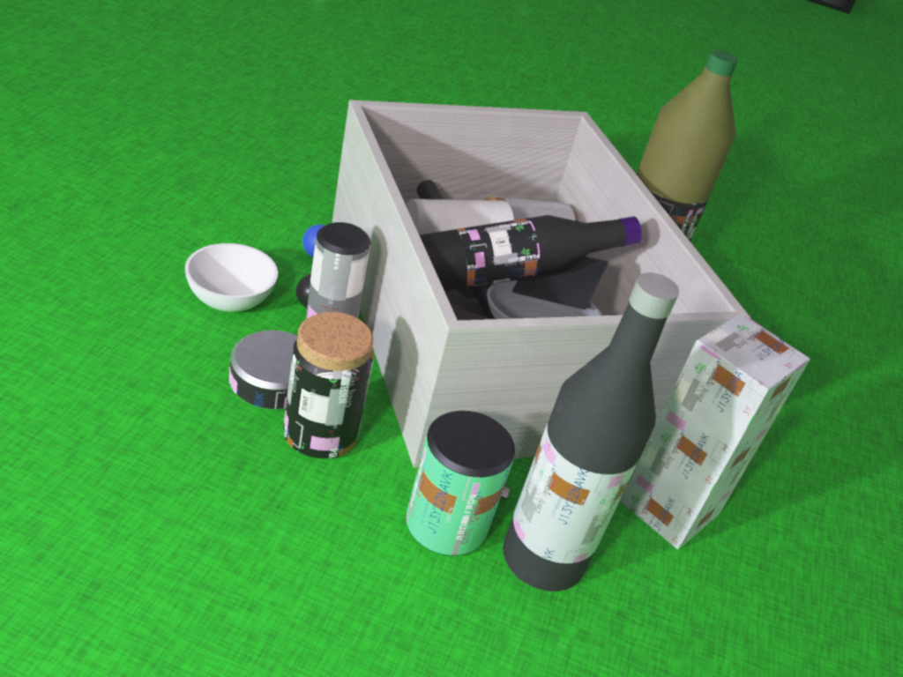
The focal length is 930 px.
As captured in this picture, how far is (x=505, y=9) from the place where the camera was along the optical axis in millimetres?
1869

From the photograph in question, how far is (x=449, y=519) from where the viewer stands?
77.0cm

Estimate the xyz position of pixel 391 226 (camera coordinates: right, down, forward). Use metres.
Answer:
(-0.059, -0.110, 0.914)

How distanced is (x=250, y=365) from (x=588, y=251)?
0.358 m

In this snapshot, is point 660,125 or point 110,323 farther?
point 660,125

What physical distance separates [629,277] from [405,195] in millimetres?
293

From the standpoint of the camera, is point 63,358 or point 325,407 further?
point 63,358

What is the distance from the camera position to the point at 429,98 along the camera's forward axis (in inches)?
58.53

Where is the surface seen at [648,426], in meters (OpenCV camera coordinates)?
(0.146, 0.065, 0.691)

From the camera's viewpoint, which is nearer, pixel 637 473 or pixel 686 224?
pixel 637 473

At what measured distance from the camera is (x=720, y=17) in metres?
2.107

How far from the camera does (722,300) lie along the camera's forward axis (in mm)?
893

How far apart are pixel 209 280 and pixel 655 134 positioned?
0.518m

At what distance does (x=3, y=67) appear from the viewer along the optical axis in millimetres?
1293

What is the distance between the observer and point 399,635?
73.5 cm

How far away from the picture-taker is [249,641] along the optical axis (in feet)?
2.315

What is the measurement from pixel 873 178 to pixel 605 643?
45.03 inches
